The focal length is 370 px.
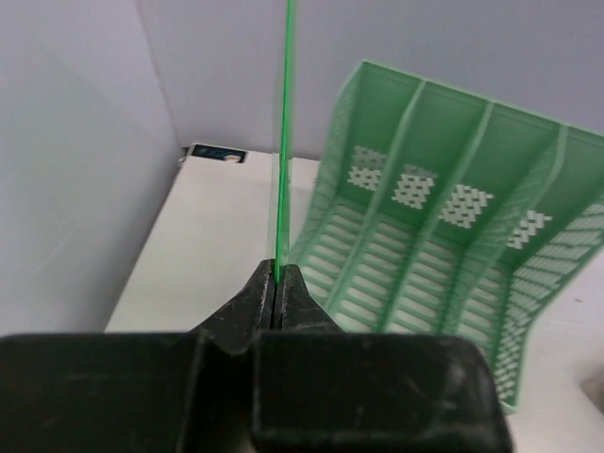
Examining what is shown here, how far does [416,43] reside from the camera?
51.9 cm

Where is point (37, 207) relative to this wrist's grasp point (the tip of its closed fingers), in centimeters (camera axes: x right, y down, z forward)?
(-28.6, -4.3, 26.5)

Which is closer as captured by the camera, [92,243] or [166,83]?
[92,243]

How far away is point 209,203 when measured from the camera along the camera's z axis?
0.670 metres

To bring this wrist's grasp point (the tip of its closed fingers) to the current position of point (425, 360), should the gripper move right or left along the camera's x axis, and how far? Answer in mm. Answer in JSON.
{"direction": "right", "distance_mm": 17}

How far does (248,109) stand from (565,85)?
49.5 centimetres

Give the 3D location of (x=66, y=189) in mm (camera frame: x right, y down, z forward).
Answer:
(-284, -51, 457)

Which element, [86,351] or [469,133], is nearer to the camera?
[86,351]

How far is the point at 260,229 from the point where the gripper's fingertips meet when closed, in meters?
0.496

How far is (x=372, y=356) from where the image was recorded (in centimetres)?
3.3

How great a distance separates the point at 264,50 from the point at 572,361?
2.120 ft

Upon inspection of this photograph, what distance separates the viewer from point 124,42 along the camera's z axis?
0.523 metres

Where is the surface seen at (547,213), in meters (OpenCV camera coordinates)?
(0.338, -0.022, 0.489)

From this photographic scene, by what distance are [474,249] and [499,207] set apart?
96 mm

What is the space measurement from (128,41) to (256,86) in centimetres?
20.0

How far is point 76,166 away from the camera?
0.467m

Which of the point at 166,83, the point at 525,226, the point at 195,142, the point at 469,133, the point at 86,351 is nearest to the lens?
the point at 86,351

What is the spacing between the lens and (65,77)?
0.425 metres

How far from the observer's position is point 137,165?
24.20 inches

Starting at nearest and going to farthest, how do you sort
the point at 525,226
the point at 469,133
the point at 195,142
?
1. the point at 469,133
2. the point at 525,226
3. the point at 195,142

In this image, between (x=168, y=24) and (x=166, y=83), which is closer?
(x=168, y=24)

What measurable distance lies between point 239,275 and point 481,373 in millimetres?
571

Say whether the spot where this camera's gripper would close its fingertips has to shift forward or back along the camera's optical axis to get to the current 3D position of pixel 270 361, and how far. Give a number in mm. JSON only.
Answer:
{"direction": "back", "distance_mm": 113}

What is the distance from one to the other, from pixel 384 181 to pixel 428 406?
526 millimetres

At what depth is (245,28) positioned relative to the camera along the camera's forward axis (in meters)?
0.543

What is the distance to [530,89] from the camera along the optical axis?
544 millimetres

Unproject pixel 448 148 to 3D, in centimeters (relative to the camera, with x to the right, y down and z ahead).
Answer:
(20.7, -11.0, 49.7)
